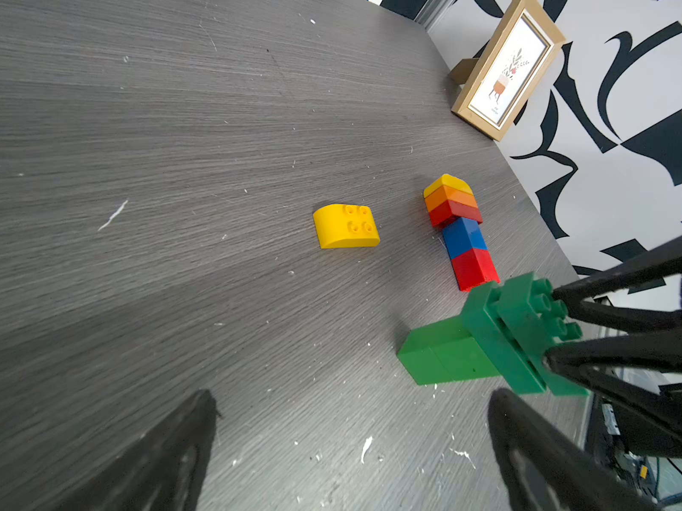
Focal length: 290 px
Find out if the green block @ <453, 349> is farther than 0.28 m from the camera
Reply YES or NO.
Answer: NO
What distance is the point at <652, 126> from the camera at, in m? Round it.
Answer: 0.50 m
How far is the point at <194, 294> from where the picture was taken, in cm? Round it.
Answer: 18 cm
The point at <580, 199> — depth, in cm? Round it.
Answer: 59 cm
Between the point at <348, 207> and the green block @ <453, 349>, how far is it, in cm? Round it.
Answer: 13 cm
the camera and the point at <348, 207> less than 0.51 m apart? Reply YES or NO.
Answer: YES
